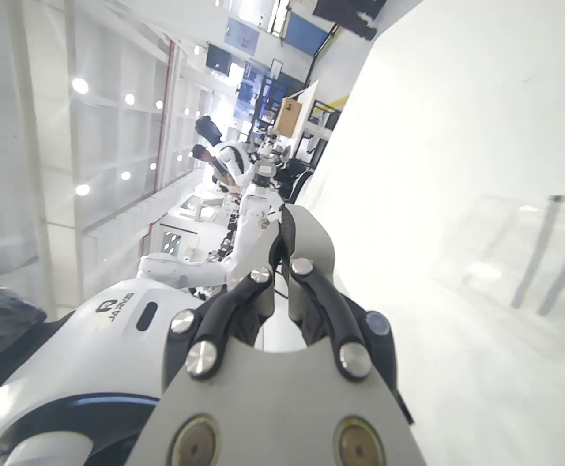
From the look of it, the spot at pixel (105, 386) is 0.305 m from the camera.
From the look of it, the spot at pixel (125, 239) is 4.207 m from the camera.
From the look of it, the spot at pixel (462, 16) is 0.302 m from the camera.
From the look of it, the spot at pixel (220, 274) is 0.759 m from the camera.
From the look of it, the spot at pixel (484, 445) is 0.161 m from the camera.
From the look of it, the spot at pixel (343, 383) is 0.052 m from the camera.
Measured in 3D, the distance from the spot at pixel (220, 274) to the spot at pixel (170, 263) is 0.183 m.
